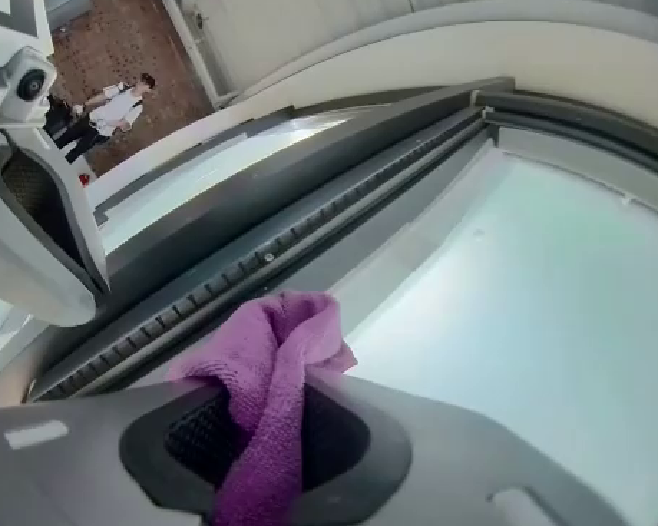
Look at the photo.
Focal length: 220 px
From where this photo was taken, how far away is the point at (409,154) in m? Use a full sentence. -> From the look of it, the point at (409,154) is 0.222 metres from the camera.
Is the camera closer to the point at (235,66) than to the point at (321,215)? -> nope
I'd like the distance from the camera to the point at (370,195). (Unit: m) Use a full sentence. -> Along the camera's viewing axis, the point at (370,195) is 0.203 metres out.
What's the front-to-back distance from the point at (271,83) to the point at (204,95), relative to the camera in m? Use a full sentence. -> Along the optical axis, the point at (204,95) is offset behind the point at (271,83) by 0.644 metres.
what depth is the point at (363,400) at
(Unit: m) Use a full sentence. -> The distance between the lens and the point at (363,400) is 0.070 metres.
